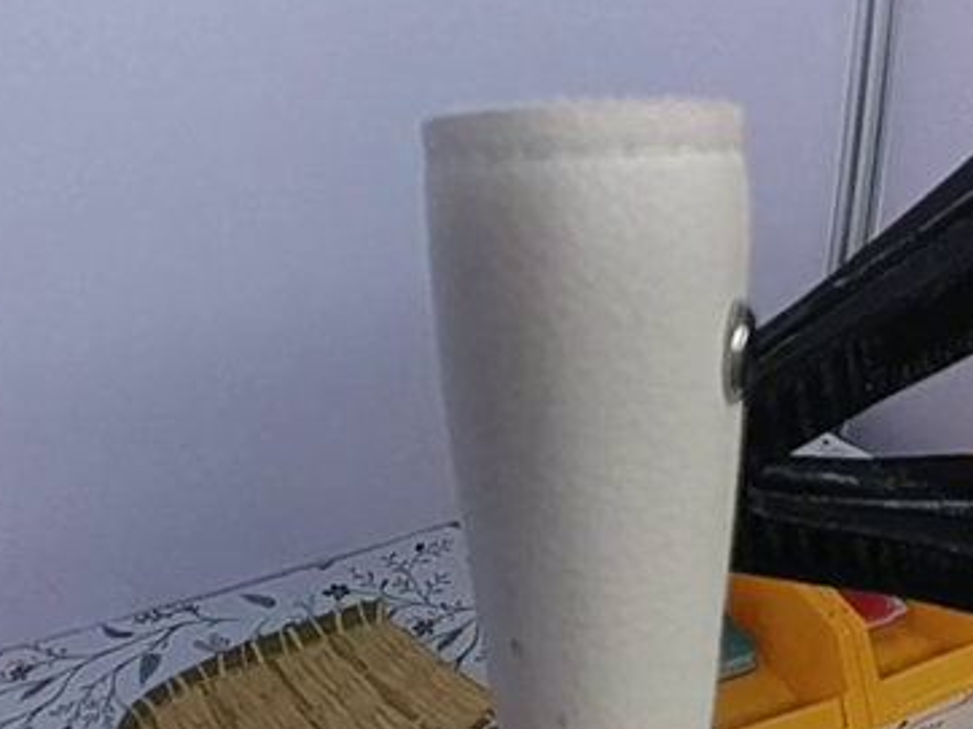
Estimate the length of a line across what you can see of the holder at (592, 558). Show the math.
Actual span: about 1.7 cm
Edges: (465, 536), (731, 524)
Span in the image = sqrt((731 - 465)^2 + (536 - 524)^2) = 266 px
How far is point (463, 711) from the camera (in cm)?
49.1
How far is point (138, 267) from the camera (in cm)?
51.3
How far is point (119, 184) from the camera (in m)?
0.491
